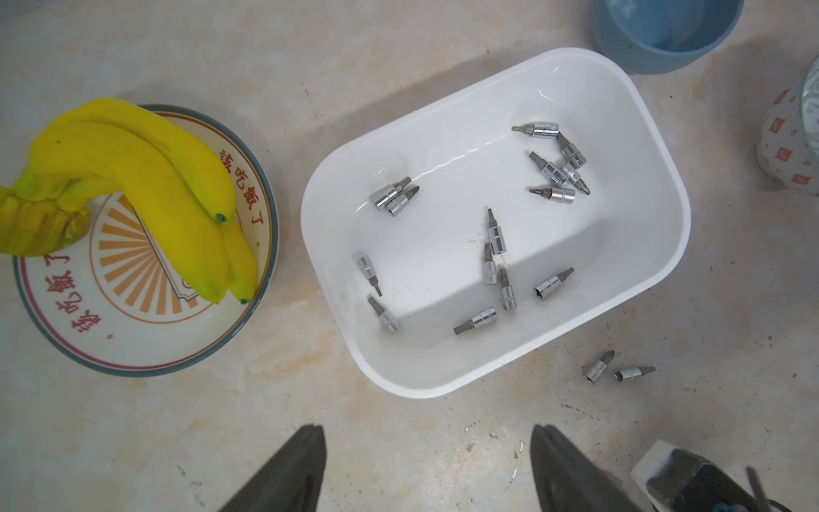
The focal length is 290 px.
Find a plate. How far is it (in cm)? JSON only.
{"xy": [618, 235], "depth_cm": 23.3}
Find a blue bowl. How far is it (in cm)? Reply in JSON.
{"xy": [681, 29], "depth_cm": 24.4}
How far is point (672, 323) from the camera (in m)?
0.246
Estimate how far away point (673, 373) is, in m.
0.243
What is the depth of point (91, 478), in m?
0.227
